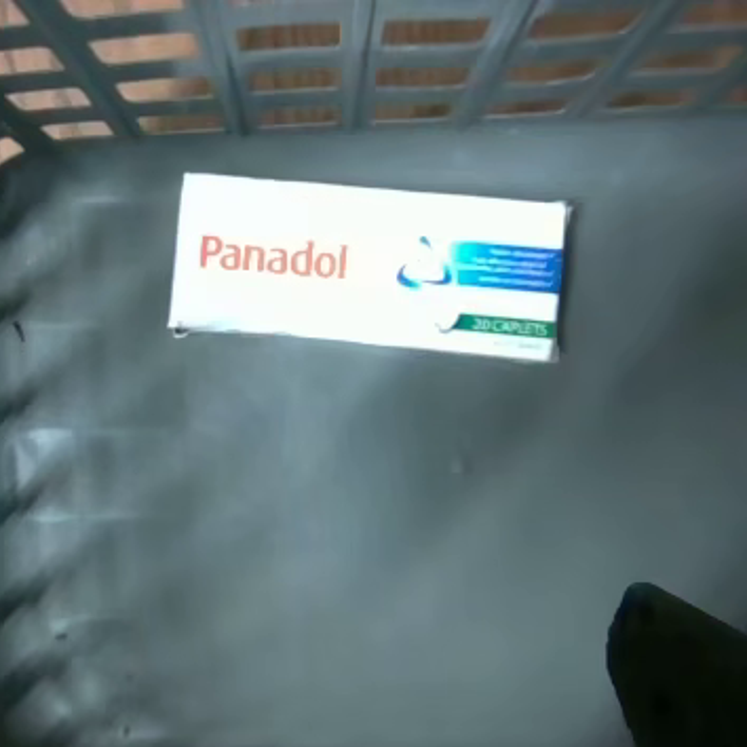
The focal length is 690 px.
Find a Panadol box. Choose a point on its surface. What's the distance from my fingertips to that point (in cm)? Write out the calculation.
Where the fingertips would meet: at (274, 623), depth ≈ 9.5 cm
Panadol box: at (361, 264), depth ≈ 21.5 cm
Forward = object depth − fingertip depth = 21.5 − 9.5 = 12.0 cm
Right of the fingertips ≈ 2.6 cm
Down from the fingertips ≈ -7.0 cm
Total distance = √(forward² + right² + down²) = √(12.0² + 2.6² + (-7.0)²) = 14.1 cm
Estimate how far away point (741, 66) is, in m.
0.199
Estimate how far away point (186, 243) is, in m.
0.219
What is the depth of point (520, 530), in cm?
23.8
